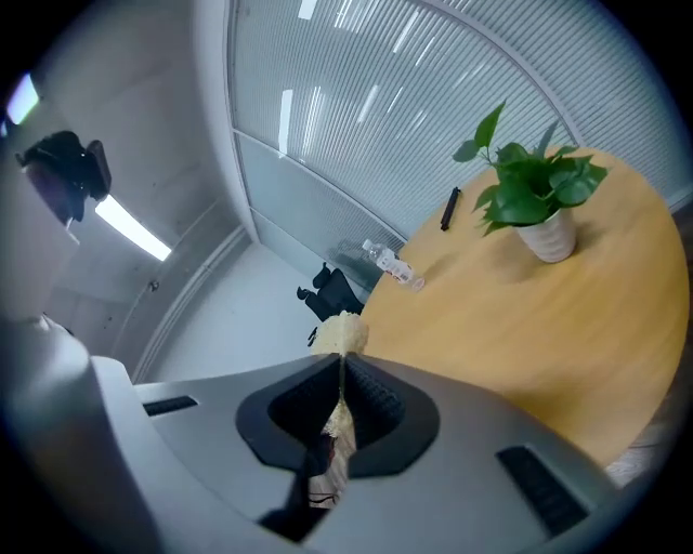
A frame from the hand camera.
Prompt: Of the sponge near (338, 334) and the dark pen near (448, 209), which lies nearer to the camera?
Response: the sponge

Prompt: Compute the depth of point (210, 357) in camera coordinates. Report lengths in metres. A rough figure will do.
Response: 2.32 metres

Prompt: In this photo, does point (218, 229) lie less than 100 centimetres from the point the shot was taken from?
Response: no

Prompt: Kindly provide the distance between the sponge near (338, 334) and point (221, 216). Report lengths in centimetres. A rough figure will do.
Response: 367 centimetres

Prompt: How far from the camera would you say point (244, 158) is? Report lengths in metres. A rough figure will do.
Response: 1.30 metres

